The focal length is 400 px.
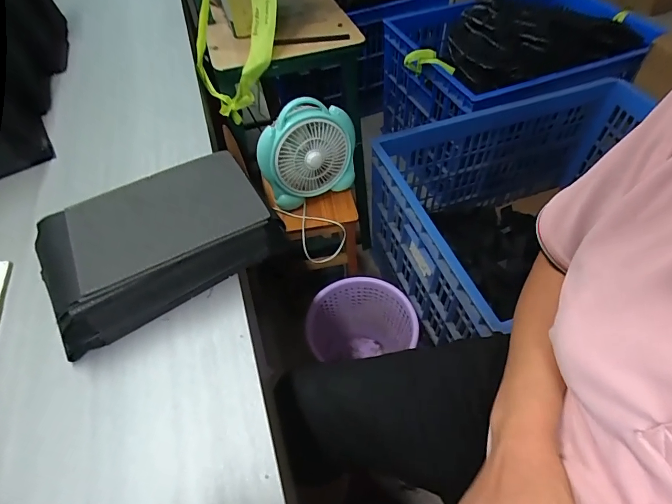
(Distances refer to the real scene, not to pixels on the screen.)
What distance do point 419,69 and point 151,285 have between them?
3.899 feet

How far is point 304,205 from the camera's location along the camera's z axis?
0.992 metres

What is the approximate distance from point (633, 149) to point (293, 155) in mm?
716

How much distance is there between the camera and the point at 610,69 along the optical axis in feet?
3.926

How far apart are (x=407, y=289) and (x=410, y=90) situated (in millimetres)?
808

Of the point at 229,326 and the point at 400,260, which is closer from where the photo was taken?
the point at 229,326

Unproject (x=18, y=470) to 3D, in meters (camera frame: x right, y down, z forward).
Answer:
(-0.305, 0.210, 0.381)

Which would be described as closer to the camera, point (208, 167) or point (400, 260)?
point (208, 167)

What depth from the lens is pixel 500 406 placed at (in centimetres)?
32.8

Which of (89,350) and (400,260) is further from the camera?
(400,260)

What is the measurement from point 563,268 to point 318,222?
2.184 feet

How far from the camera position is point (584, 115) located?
1235mm

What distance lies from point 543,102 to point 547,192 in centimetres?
42.5

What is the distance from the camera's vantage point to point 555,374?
33.4cm

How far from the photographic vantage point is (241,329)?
0.466 m

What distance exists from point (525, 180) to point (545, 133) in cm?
24.4

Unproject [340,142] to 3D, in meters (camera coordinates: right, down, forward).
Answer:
(0.011, -0.258, 0.938)

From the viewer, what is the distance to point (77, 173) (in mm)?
696

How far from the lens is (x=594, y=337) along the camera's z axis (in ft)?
0.818

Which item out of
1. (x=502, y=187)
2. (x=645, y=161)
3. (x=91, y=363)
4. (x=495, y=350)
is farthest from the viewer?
(x=502, y=187)

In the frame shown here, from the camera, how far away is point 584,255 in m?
0.278

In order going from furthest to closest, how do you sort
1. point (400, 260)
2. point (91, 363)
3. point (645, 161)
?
point (400, 260) > point (91, 363) > point (645, 161)

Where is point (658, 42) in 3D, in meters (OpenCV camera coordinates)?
(0.905, -0.587, 1.112)
